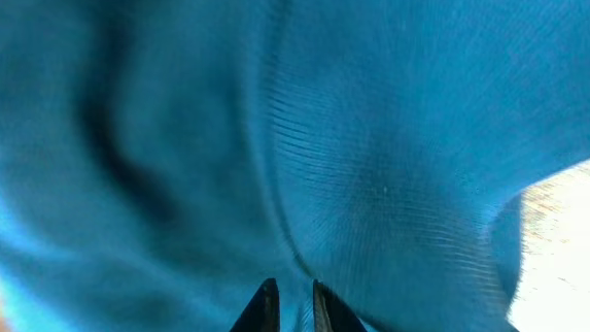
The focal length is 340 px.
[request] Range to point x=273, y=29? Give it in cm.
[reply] 12.8 cm
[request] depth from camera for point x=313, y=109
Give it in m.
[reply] 0.132 m
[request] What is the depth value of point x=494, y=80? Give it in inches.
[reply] 4.4 in
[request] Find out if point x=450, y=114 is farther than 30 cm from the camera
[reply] no
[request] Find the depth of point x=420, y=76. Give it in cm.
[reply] 11.9 cm
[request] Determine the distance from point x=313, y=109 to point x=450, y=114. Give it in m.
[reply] 0.051 m
